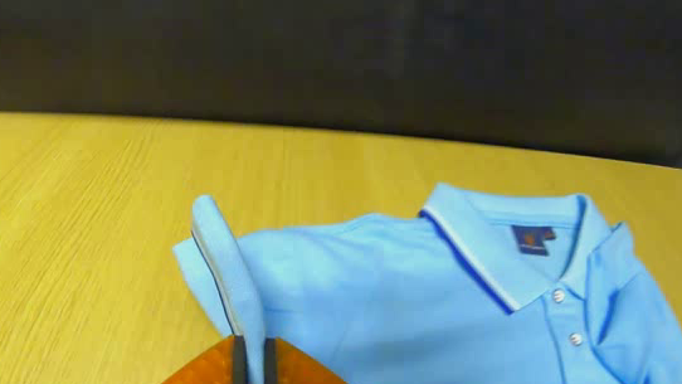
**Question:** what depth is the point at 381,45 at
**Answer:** approximately 11.4 in

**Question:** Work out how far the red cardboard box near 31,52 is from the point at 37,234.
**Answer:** not in the image

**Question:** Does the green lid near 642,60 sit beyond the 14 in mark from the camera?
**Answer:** not found

